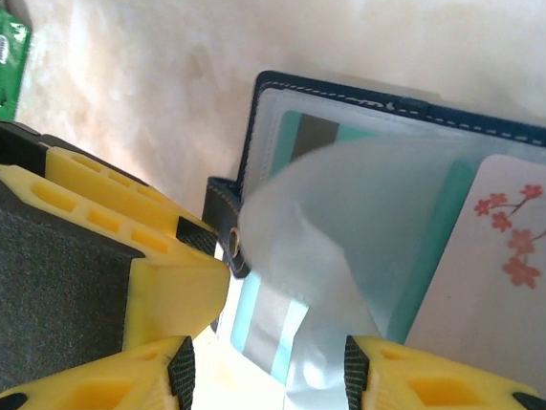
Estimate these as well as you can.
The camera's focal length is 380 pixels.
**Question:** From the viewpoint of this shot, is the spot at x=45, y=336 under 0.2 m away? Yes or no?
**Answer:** Yes.

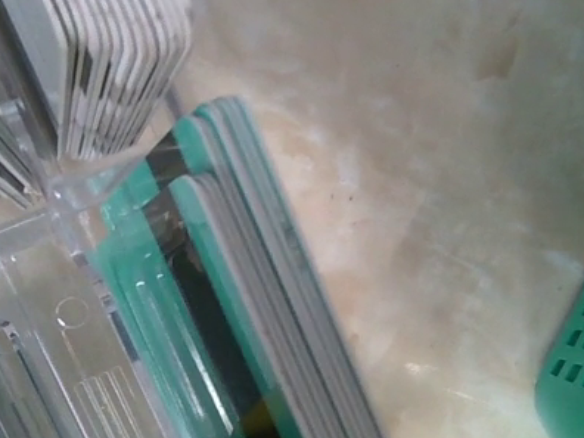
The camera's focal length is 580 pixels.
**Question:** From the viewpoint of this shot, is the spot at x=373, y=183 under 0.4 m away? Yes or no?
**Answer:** Yes.

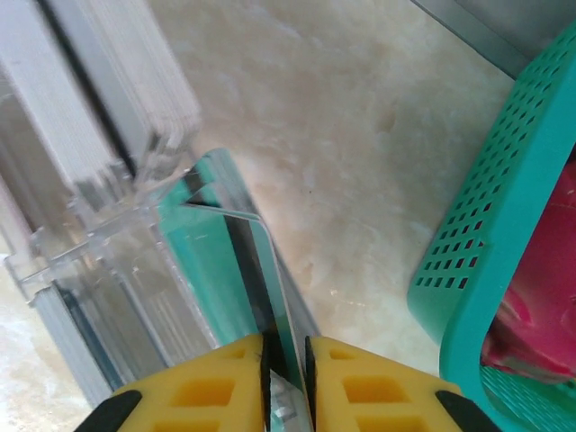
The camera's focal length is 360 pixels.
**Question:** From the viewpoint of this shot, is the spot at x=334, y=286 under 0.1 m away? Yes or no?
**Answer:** No.

